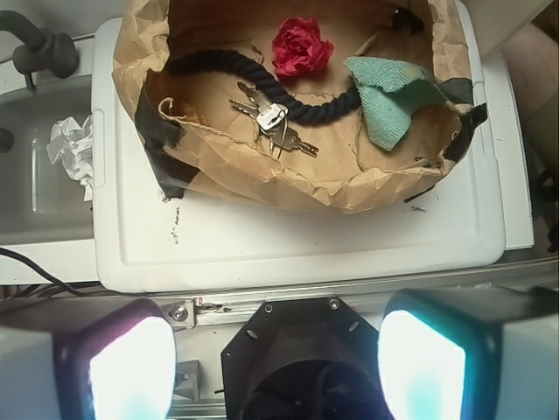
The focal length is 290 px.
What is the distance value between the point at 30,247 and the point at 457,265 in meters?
0.45

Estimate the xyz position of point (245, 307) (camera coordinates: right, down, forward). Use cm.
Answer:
(-2.1, 9.1, 27.9)

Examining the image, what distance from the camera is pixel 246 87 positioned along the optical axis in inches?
11.33

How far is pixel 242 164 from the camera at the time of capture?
17.9cm

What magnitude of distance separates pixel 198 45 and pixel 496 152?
328 millimetres

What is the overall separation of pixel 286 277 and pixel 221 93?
196mm

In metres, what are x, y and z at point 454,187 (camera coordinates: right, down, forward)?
(0.190, -0.027, 0.283)

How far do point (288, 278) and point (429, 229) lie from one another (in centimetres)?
14.8

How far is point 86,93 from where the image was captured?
0.32 meters

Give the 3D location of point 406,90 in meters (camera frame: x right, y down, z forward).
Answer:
(0.125, -0.110, 0.250)

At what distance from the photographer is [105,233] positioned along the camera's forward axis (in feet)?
0.95

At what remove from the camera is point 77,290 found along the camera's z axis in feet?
0.97

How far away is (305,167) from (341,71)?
0.352 ft

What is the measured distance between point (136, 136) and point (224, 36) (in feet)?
0.45

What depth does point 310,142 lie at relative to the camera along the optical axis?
0.29 metres

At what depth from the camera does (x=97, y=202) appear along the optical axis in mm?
291

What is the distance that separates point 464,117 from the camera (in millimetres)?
172

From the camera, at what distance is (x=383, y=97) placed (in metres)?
0.26
